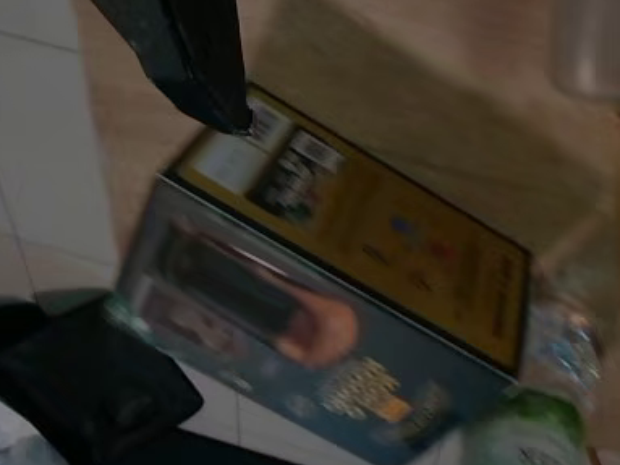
From this vantage point, how far off is the printed box at (342, 287)? approximately 0.223 m
Which is farther out, the spot at (229, 109) or the spot at (151, 141)? the spot at (151, 141)
Roughly how far is the spot at (513, 323) from the printed box at (342, 287) in the actual scene? approximately 0.068 m
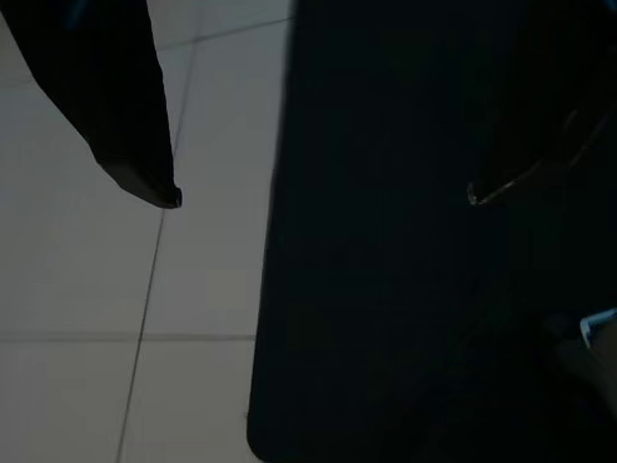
From this vantage point, how far off is the floor tiles at (36, 324)? approximately 0.785 m
Which is farther out, the spot at (23, 318) or the spot at (51, 80)? the spot at (23, 318)
Roughly how far is the floor tiles at (36, 324) from the spot at (265, 459) in the actual scene? approximately 0.453 m
